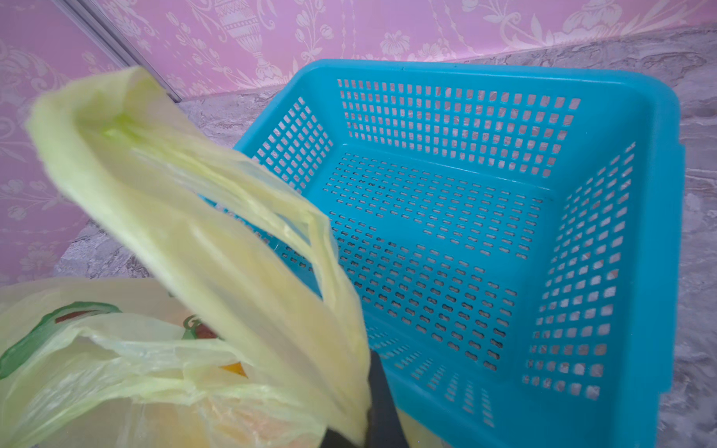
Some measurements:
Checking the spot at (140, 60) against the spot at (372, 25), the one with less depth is the spot at (372, 25).
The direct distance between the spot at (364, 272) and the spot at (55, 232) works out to 65.1 cm.
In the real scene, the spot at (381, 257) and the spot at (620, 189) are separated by 20.1 cm, point to point.
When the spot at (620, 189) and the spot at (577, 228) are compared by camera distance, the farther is the spot at (577, 228).
